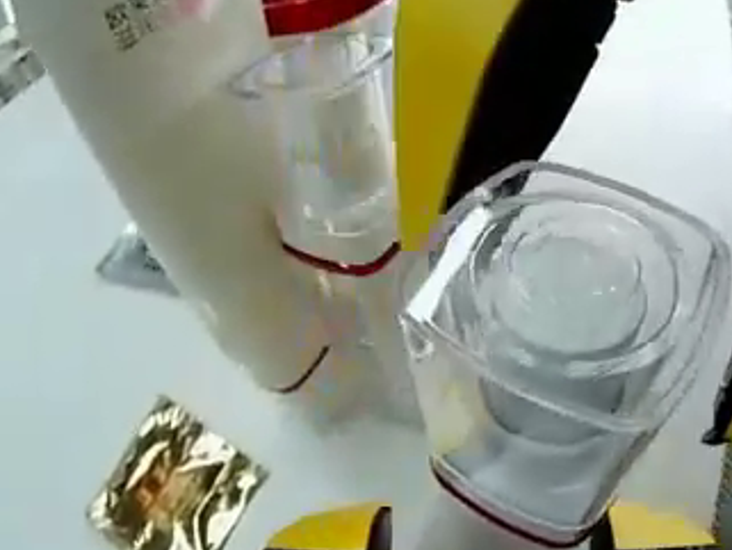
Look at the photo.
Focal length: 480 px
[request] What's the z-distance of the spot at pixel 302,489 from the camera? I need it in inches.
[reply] 6.0 in
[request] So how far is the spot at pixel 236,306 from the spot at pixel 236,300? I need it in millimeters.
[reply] 2 mm
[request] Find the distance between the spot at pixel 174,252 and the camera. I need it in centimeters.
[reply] 10.0 cm
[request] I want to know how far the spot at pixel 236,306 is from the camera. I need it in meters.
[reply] 0.114 m
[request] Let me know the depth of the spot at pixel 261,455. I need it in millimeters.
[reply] 163 mm
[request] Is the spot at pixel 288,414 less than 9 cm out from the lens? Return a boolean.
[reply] false
